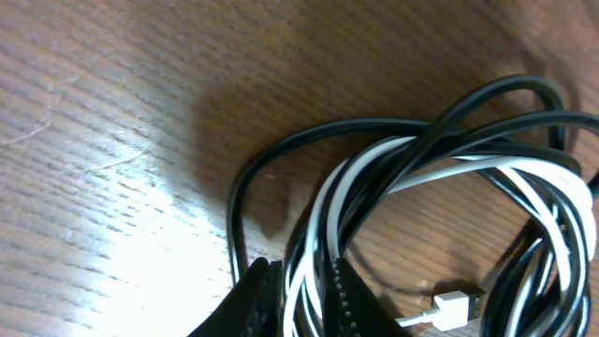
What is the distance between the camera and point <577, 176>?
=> 103 millimetres
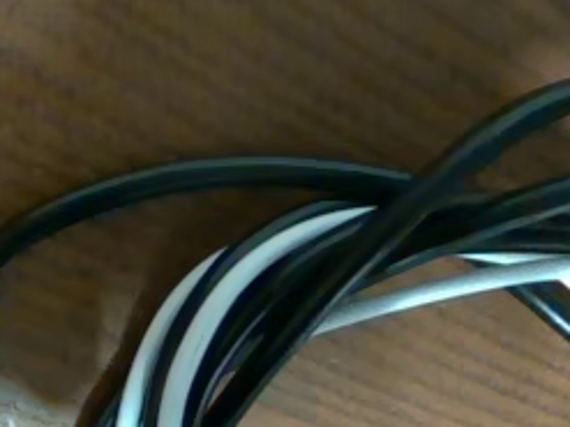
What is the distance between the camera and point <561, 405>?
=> 144 millimetres
